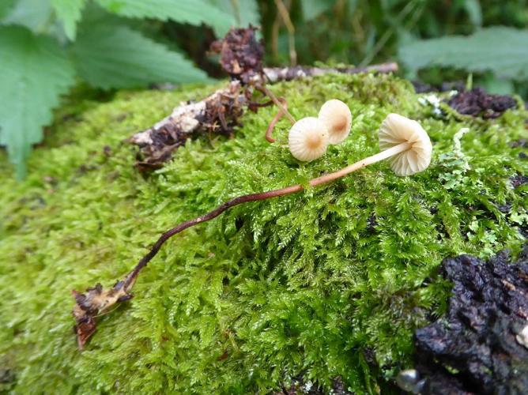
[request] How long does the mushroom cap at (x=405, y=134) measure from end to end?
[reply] The physical length of the mushroom cap at (x=405, y=134) comes to roughly 12 mm.
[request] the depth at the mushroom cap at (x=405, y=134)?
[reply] The camera depth at the mushroom cap at (x=405, y=134) is 89 mm.
